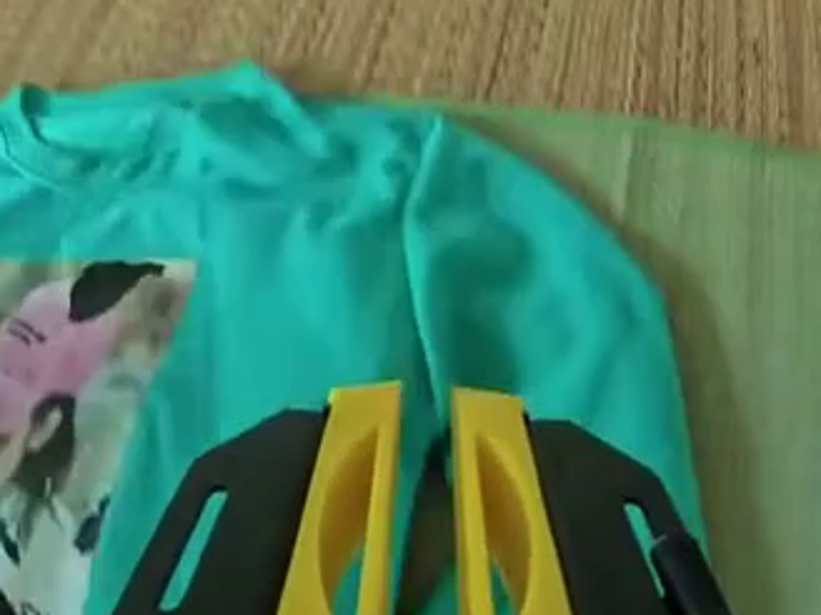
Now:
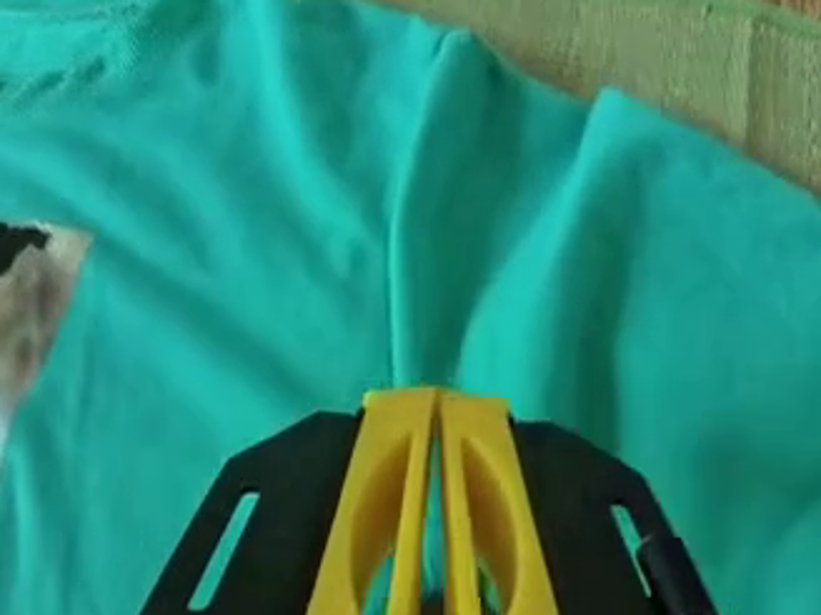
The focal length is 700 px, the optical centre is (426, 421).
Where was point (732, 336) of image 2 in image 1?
[610, 380]
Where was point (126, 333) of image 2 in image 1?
[217, 407]
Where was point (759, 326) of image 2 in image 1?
[629, 371]
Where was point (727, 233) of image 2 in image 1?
[607, 310]
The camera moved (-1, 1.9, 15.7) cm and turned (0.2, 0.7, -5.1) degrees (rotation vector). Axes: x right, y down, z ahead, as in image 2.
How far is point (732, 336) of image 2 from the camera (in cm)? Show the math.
Match in image 1: (610, 380)
Lens distortion: too large to triangulate
Depth ≈ 24.7 cm
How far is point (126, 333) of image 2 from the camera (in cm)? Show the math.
Match in image 1: (217, 407)
Lens distortion: too large to triangulate
Depth ≈ 29.4 cm
